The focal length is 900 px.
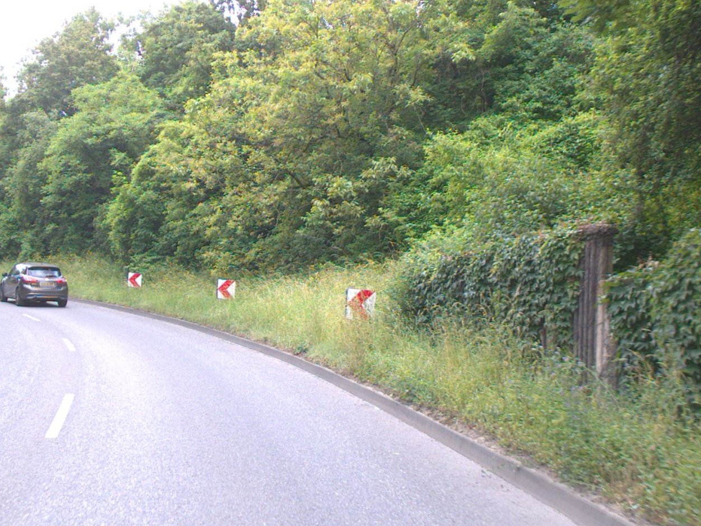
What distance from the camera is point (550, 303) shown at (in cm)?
984

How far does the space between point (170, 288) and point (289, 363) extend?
1831 centimetres

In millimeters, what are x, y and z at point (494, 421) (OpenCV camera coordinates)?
(1244, 1310, 7867)

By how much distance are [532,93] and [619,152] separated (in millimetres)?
14385

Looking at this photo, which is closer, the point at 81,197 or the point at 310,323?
the point at 310,323

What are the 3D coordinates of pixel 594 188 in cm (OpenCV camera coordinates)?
(295, -86, 1118)

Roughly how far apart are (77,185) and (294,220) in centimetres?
2130

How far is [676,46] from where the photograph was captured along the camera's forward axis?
853 centimetres

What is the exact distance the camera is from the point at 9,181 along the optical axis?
5314 cm

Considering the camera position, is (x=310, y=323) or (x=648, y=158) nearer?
(x=648, y=158)

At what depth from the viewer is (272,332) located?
1814 centimetres

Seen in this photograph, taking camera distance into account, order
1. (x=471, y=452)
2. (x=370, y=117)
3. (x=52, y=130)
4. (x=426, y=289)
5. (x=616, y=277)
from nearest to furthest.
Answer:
(x=471, y=452) → (x=616, y=277) → (x=426, y=289) → (x=370, y=117) → (x=52, y=130)

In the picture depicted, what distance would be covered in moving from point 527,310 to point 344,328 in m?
4.14

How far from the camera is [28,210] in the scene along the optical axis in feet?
165

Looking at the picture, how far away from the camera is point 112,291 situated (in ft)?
113

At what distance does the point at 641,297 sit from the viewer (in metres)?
8.40

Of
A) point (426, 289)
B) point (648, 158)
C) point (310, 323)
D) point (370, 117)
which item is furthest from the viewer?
point (370, 117)

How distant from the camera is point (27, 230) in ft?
169

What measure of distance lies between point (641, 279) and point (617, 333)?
535 millimetres

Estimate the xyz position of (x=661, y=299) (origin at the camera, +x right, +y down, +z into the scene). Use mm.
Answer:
(2540, 290, 7578)

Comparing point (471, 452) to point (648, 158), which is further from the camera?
point (648, 158)

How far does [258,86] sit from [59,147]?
56.4 feet

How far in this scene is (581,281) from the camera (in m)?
9.31
